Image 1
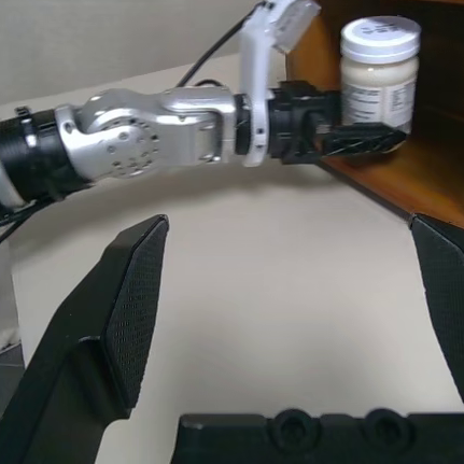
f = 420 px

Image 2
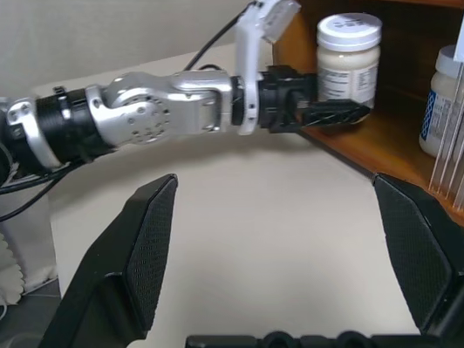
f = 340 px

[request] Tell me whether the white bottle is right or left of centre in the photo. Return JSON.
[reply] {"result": "right"}
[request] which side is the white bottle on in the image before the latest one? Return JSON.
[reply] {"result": "right"}
